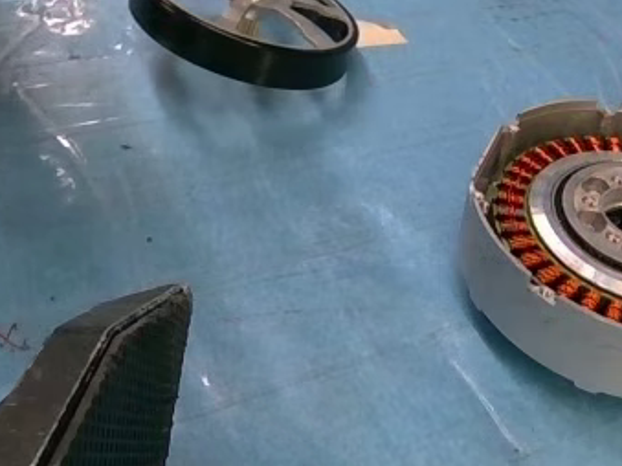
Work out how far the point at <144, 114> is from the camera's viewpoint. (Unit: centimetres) 25.6 centimetres or so.
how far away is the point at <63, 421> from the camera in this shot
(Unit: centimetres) Roughly 6.9 centimetres.
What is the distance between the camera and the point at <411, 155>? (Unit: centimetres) Maybe 24.9 centimetres.
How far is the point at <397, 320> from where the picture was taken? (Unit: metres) It's about 0.197 metres away.
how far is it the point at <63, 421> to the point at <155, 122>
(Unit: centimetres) I get 19.5 centimetres.
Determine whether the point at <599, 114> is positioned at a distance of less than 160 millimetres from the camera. nope
